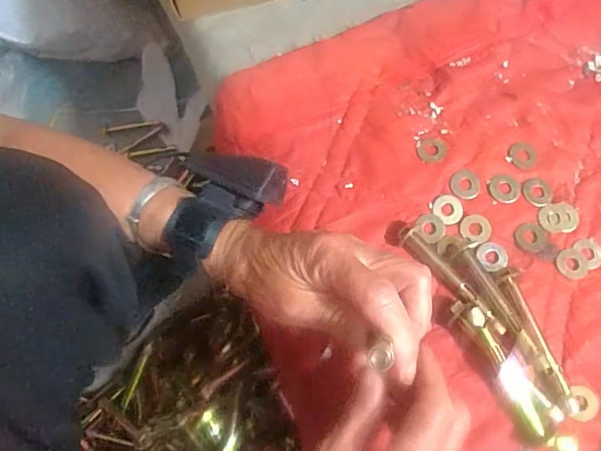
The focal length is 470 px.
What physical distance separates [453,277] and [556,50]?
238 mm

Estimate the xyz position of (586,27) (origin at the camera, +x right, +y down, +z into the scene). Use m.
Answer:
(0.261, -0.181, 0.430)

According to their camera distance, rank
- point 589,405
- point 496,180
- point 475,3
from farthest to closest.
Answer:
point 475,3 → point 496,180 → point 589,405

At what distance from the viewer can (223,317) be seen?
1.865ft

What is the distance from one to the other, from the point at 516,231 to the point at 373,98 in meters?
0.165

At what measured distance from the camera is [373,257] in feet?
0.851

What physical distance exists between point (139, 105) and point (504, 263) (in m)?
0.755

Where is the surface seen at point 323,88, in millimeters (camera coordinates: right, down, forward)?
(20, -122, 417)

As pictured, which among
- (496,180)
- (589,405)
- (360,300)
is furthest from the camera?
(496,180)

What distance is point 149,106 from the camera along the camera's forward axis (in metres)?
0.903

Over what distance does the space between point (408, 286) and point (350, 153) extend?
0.175 meters

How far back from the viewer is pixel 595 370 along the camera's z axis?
0.350 metres

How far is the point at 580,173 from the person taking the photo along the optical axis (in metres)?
0.396

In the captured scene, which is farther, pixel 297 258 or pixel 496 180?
pixel 496 180

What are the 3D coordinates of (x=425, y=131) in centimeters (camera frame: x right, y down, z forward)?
(10.8, -8.2, 40.9)

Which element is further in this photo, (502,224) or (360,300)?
(502,224)

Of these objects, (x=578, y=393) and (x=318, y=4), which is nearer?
(x=578, y=393)

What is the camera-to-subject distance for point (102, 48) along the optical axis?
88.1cm

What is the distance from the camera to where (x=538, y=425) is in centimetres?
33.5

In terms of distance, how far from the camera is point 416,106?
41.5cm

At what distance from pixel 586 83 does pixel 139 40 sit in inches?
29.90

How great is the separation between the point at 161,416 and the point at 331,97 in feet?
1.255

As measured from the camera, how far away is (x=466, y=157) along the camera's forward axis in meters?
0.398
